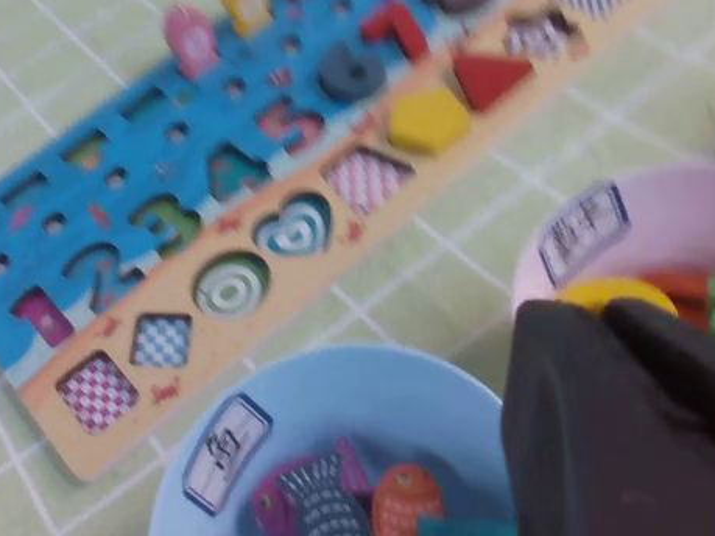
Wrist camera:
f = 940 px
i wonder if the heart at pixel [298, 231] is wider than 0.02 meters
1: No
2: Yes
Answer: 2: Yes
From this vantage point, how far off is the light-blue bowl?
1: 0.312 meters
2: 0.510 meters
Answer: 1: 0.312 meters
Give me the range from the camera to the heart at pixel [298, 231].
1: 0.756 meters
2: 1.383 meters
3: 0.413 meters
Answer: 3: 0.413 meters
Give the 3D distance separating the board at pixel [165, 232] and the light-blue bowl at pixel [408, 407].
1: 0.085 meters
2: 0.532 meters
3: 0.288 meters
4: 0.156 meters
Answer: 4: 0.156 meters
